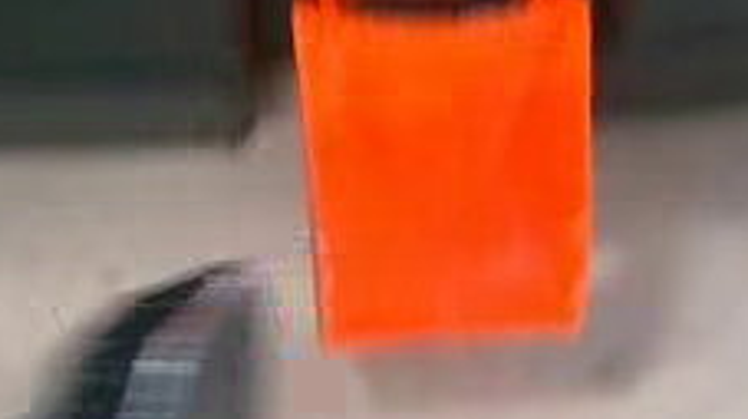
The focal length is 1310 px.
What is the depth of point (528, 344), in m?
0.142
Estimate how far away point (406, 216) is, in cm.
13.1
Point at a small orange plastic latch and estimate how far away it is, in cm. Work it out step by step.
Pixel: (439, 51)
Opposite edges: (309, 147), (592, 134)
Apparent span = √((592 - 309)² + (147 - 134)²) = 283 px
True span ≈ 2.8 cm
Depth = focal length × true span / apparent span = 1310 × 2.8 / 283 = 13.0 cm
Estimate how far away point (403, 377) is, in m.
0.141
